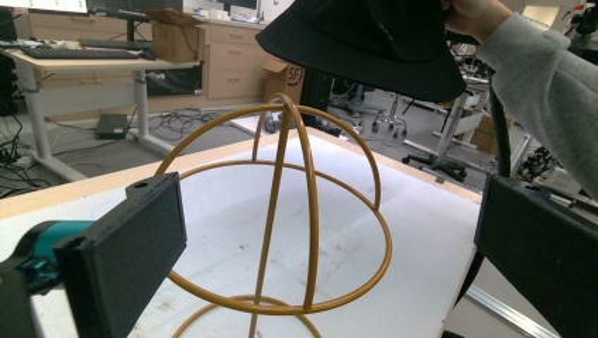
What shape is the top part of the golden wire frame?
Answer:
It is a rounded dome made of curved wires rising from a circular ring.
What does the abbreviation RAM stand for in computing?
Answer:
Random access memory
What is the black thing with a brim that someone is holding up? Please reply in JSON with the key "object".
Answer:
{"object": "bucket hat"}
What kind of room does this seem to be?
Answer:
It looks like a lab or workshop with desks, drawers and office chairs.
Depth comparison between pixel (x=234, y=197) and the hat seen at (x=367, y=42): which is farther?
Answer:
pixel (x=234, y=197)
